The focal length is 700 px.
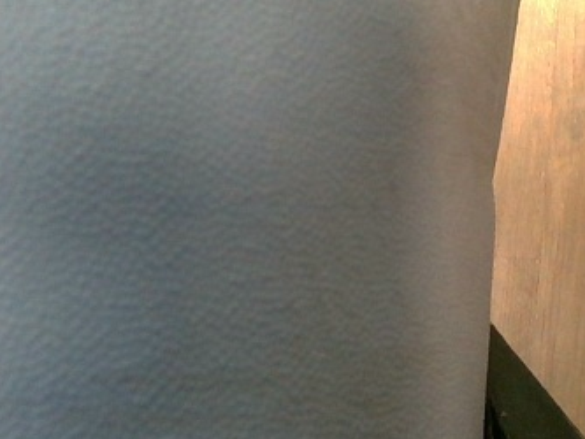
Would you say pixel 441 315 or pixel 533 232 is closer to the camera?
pixel 441 315

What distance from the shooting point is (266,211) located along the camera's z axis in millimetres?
62

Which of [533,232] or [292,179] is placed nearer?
[292,179]

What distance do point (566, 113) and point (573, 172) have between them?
0.068 meters

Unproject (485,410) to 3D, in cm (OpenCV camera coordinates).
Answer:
(2.0, 2.0, 7.3)

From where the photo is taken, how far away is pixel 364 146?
6.5 centimetres

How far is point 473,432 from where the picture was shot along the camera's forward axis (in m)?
0.074

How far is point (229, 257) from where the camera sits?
6.2 cm

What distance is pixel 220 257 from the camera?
6.2 centimetres

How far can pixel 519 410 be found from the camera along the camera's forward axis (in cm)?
7.5

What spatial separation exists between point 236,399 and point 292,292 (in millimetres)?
10

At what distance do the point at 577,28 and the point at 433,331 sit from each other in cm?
70.7

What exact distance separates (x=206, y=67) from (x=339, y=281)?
0.023m

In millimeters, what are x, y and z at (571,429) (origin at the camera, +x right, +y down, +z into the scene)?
(30, 22, 73)

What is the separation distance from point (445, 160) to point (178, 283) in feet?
0.097

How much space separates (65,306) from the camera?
6.1 centimetres

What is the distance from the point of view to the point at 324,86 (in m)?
0.063

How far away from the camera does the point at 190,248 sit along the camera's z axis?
62mm

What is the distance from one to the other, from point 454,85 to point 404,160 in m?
0.010

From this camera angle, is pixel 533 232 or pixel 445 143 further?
pixel 533 232

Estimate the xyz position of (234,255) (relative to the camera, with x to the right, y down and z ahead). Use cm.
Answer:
(-0.5, 0.3, 6.2)
